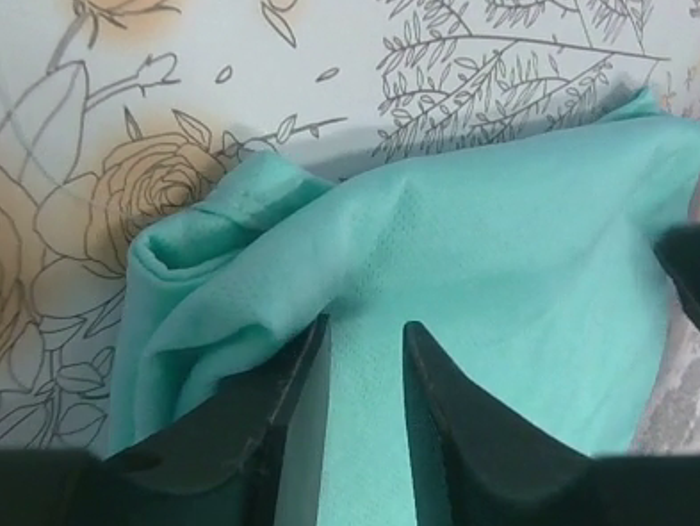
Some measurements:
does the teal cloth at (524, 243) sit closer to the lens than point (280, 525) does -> no
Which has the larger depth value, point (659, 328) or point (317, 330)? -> point (659, 328)
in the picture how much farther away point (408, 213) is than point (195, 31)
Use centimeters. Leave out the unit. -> 3.6
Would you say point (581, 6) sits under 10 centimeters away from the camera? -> no
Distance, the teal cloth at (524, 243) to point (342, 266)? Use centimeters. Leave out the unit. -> 7.1
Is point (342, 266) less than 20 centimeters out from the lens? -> yes
